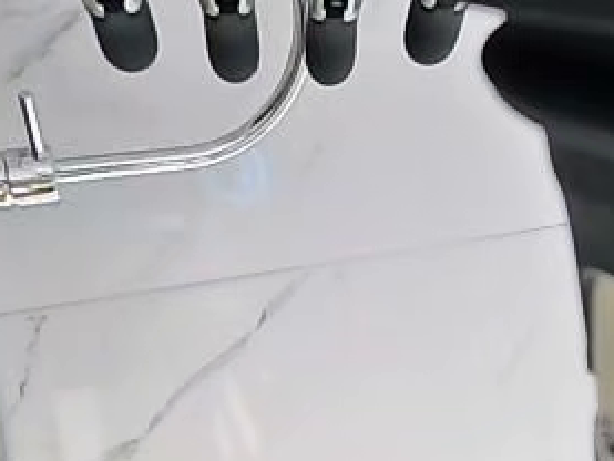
How far does pixel (142, 140) sit from pixel (570, 145) (cm)?
Roughly 61.3 centimetres.
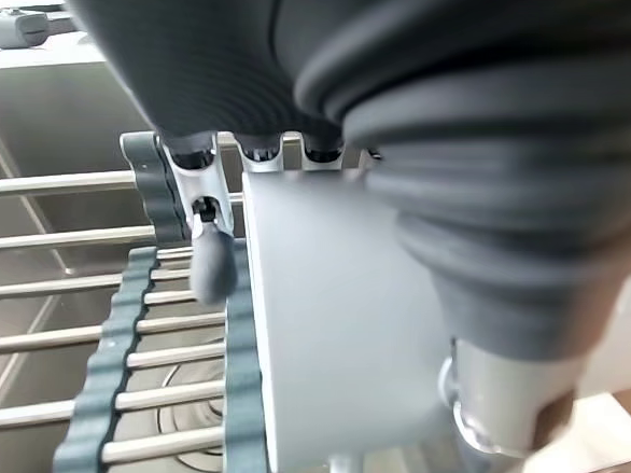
How far does pixel (243, 66) sit from pixel (219, 107) (cm)?
Roughly 1.7 centimetres.
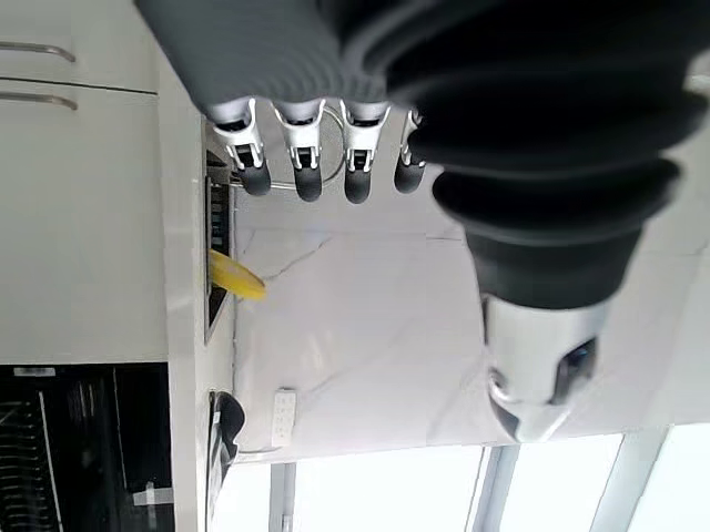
How far does pixel (639, 357) sit from pixel (249, 448) (cm)?
Roughly 159.1 centimetres.
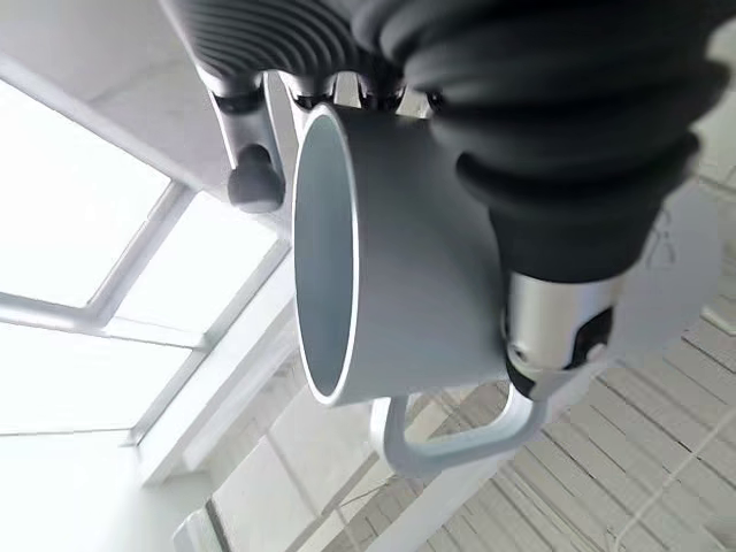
How far does pixel (263, 206) sit from pixel (339, 121) (cm)?
Roughly 5.0 centimetres.
